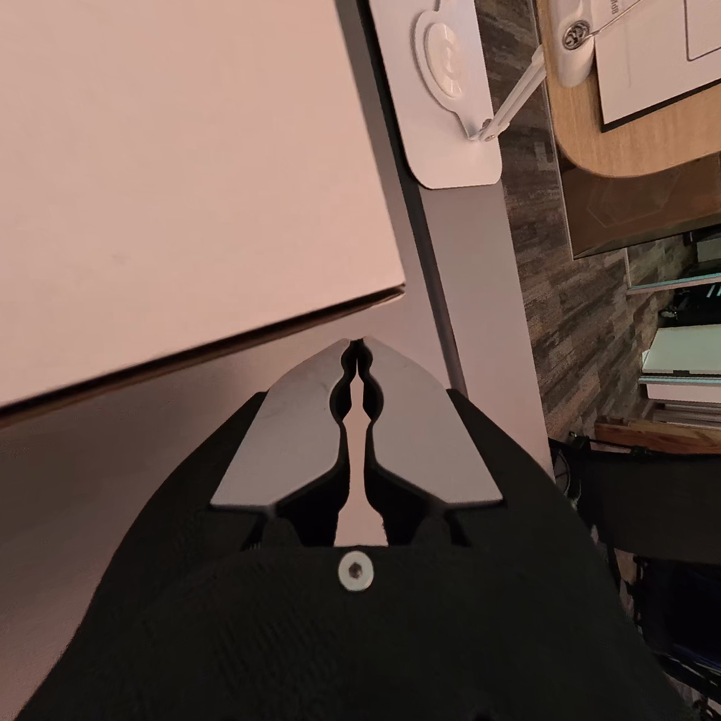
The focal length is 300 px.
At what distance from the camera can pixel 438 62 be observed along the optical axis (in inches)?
11.32

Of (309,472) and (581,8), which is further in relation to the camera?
(581,8)

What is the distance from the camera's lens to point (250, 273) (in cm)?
8.7

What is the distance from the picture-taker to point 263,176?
93 millimetres

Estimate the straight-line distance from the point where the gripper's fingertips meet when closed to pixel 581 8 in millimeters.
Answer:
205

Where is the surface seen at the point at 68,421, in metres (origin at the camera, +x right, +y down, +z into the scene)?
(-0.144, 0.030, 0.149)

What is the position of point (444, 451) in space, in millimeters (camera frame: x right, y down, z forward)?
(21, 23, 75)

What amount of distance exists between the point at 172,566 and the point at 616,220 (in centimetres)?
272.1

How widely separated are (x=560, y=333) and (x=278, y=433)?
8.153ft

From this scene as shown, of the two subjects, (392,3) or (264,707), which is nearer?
(264,707)

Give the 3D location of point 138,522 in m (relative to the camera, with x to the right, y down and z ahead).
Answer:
(-0.045, 0.033, 0.062)

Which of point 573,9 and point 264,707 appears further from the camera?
point 573,9

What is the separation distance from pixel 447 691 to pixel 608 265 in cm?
356.2

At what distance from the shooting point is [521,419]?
40.2 cm

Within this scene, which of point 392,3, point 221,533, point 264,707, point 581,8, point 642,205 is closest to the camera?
point 264,707

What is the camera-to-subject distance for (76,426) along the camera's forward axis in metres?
0.150

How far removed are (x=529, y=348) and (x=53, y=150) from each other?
461 millimetres

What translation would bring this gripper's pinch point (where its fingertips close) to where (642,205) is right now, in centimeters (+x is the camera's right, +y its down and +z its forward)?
(172.4, -93.8, 170.3)

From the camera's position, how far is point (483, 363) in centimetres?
35.2

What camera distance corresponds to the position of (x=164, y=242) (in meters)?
0.074

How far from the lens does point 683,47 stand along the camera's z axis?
151 mm

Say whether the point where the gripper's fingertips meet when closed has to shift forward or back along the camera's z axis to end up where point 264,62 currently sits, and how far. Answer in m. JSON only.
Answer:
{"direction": "back", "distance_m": 0.047}

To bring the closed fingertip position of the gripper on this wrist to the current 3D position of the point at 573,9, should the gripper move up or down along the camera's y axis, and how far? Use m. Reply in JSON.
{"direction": "up", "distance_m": 0.171}

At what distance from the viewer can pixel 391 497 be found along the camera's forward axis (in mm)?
69

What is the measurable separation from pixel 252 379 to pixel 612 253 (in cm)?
362.2

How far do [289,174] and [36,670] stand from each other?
0.248 metres

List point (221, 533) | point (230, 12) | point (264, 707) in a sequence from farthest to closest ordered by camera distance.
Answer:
point (230, 12), point (221, 533), point (264, 707)
